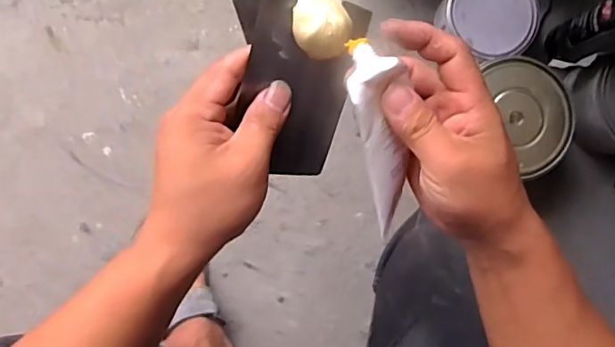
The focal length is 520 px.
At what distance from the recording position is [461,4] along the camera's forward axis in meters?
0.710

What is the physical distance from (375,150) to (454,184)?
50mm

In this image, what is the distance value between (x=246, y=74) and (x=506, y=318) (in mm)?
228

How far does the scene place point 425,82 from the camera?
1.034 ft

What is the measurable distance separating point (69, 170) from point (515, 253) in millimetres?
738

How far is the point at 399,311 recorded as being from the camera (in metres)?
0.526

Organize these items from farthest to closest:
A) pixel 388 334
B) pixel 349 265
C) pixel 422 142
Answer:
1. pixel 349 265
2. pixel 388 334
3. pixel 422 142

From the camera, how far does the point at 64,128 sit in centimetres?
85.7

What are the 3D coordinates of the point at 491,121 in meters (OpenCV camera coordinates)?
(0.105, -0.029, 0.280)

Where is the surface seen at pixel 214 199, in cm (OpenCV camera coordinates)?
(-4.9, 1.3, 30.3)

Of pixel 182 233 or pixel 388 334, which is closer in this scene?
pixel 182 233

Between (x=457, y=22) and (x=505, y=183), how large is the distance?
0.488m

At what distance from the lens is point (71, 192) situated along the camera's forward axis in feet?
2.838

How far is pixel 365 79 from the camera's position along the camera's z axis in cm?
28.4

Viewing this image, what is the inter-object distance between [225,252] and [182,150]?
547 mm

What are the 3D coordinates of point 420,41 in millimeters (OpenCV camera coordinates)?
(63, -73, 276)

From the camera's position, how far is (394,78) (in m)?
0.294

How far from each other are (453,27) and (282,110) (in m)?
0.464

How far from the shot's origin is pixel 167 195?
31.1 centimetres

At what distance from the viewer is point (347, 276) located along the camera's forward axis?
32.16 inches

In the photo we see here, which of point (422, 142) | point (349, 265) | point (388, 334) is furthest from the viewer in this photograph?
point (349, 265)

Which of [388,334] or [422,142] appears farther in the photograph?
[388,334]
